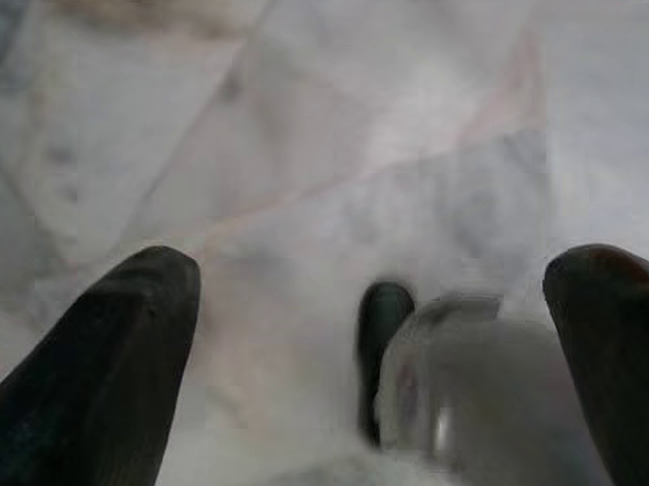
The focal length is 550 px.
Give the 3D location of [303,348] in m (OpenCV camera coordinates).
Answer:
(-0.025, 0.122, 0.630)

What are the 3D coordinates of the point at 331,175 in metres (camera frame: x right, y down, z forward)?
(0.007, -0.078, 0.623)

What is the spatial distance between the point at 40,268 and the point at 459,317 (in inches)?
21.43

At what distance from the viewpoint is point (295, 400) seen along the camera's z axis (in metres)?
0.632

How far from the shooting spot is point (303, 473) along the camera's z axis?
634 millimetres

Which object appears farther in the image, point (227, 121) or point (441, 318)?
point (227, 121)

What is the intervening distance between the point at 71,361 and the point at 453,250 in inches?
22.96

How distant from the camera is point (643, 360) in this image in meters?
0.070

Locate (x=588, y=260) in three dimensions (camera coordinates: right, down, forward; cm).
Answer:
(4.5, 0.3, 9.1)

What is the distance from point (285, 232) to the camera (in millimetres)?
628

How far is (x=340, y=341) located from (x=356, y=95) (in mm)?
285

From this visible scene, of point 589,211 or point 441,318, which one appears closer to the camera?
point 441,318

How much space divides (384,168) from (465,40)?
0.572ft

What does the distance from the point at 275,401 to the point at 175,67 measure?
0.409 meters

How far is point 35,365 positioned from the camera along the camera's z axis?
2.47 inches

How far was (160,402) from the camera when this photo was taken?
8.1 centimetres

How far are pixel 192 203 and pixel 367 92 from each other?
23.9 centimetres

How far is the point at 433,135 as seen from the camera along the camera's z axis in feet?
2.020

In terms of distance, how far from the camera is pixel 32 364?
63mm

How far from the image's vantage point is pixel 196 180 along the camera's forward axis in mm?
633

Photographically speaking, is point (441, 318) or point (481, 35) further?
point (481, 35)
